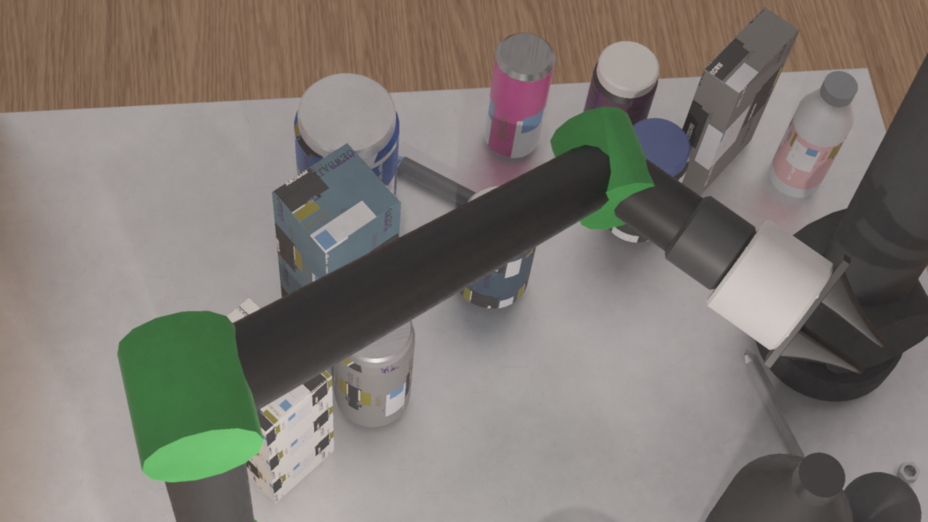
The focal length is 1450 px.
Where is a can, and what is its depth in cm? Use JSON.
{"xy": [518, 94], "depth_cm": 128.4}
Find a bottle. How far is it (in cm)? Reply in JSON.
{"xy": [814, 136], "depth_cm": 129.5}
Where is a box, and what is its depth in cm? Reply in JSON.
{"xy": [734, 96], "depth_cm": 122.5}
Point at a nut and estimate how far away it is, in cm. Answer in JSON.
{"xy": [912, 468], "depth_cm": 125.3}
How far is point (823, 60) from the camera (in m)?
2.56
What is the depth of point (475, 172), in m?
1.37
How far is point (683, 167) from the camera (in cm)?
124.9
